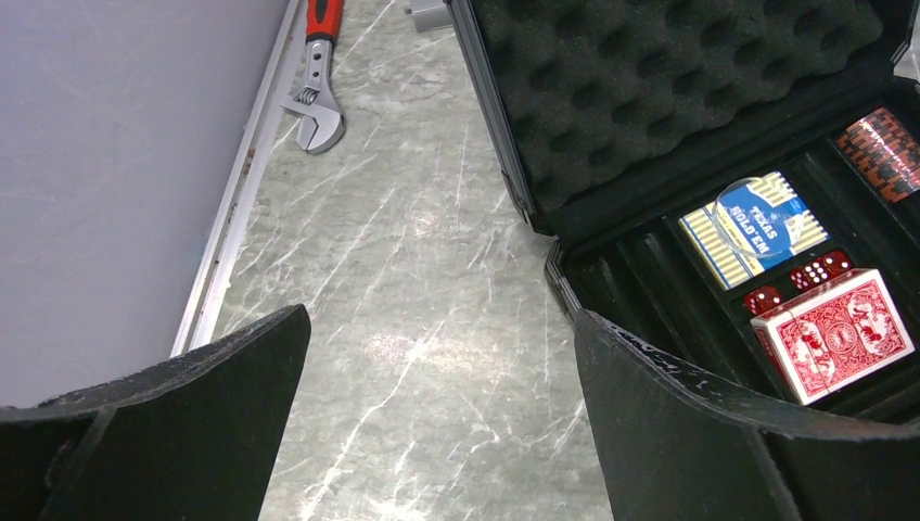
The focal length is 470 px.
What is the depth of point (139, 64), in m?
0.364
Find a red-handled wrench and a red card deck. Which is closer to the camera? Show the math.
Red-handled wrench: at (311, 103), depth ≈ 45.7 cm
Red card deck: at (832, 335), depth ≈ 32.8 cm
Compare the depths: 32.8 < 45.7
Answer: red card deck
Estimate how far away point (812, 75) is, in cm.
35.9
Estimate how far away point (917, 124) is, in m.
0.358
